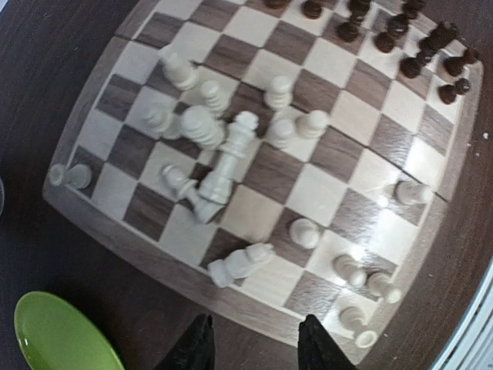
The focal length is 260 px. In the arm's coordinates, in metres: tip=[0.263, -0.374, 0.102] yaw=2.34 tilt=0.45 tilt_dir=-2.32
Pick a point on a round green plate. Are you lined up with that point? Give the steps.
Round green plate: at (57, 337)
Going straight down, the gripper lands at: (259, 278)
Offset right in the picture ~ -0.203 m
Offset up in the picture ~ -0.090 m
Picture right, in the arm's axes = (cos(yaw), sin(yaw)) = (cos(2.34), sin(2.34)) = (-0.696, 0.718)
Picture up, in the arm's axes = (-sin(yaw), cos(yaw)) = (-0.718, -0.696)
Move = offset right * picture right + offset up * picture up = -0.203 * (-0.696, 0.718) + (-0.090) * (-0.718, -0.696) = (0.206, -0.083) m
Goal = tip + move = (0.263, -0.374) + (0.206, -0.083) = (0.469, -0.457) m
Length of the move = sqrt(0.206**2 + (-0.083)**2) = 0.222 m
Lined up (within 0.02 m)? 0.222 >= 0.02, so no
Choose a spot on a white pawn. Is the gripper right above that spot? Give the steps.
White pawn: at (278, 98)
Going straight down, the gripper lands at: (259, 278)
Offset right in the picture ~ 0.012 m
Offset up in the picture ~ 0.110 m
Picture right, in the arm's axes = (cos(yaw), sin(yaw)) = (cos(2.34), sin(2.34)) = (-0.696, 0.718)
Picture up, in the arm's axes = (-sin(yaw), cos(yaw)) = (-0.718, -0.696)
Move = offset right * picture right + offset up * picture up = 0.012 * (-0.696, 0.718) + 0.110 * (-0.718, -0.696) = (-0.087, -0.068) m
Goal = tip + move = (0.263, -0.374) + (-0.087, -0.068) = (0.176, -0.442) m
Length of the move = sqrt((-0.087)**2 + (-0.068)**2) = 0.110 m
Lined up (within 0.02 m)? 0.110 >= 0.02, so no
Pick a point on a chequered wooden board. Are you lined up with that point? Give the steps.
Chequered wooden board: at (390, 132)
Going straight down, the gripper lands at: (259, 278)
Offset right in the picture ~ 0.090 m
Offset up in the picture ~ 0.096 m
Picture right, in the arm's axes = (cos(yaw), sin(yaw)) = (cos(2.34), sin(2.34)) = (-0.696, 0.718)
Picture up, in the arm's axes = (-sin(yaw), cos(yaw)) = (-0.718, -0.696)
Move = offset right * picture right + offset up * picture up = 0.090 * (-0.696, 0.718) + 0.096 * (-0.718, -0.696) = (-0.132, -0.002) m
Goal = tip + move = (0.263, -0.374) + (-0.132, -0.002) = (0.131, -0.376) m
Length of the move = sqrt((-0.132)**2 + (-0.002)**2) = 0.132 m
Lined up (within 0.02 m)? 0.132 >= 0.02, so no
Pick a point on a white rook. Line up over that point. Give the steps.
White rook: at (179, 69)
Going straight down, the gripper lands at: (259, 278)
Offset right in the picture ~ -0.044 m
Offset up in the picture ~ 0.123 m
Picture right, in the arm's axes = (cos(yaw), sin(yaw)) = (cos(2.34), sin(2.34)) = (-0.696, 0.718)
Picture up, in the arm's axes = (-sin(yaw), cos(yaw)) = (-0.718, -0.696)
Move = offset right * picture right + offset up * picture up = -0.044 * (-0.696, 0.718) + 0.123 * (-0.718, -0.696) = (-0.058, -0.117) m
Goal = tip + move = (0.263, -0.374) + (-0.058, -0.117) = (0.205, -0.491) m
Length of the move = sqrt((-0.058)**2 + (-0.117)**2) = 0.131 m
Lined up before moving (within 0.02 m)? 0.131 >= 0.02, so no
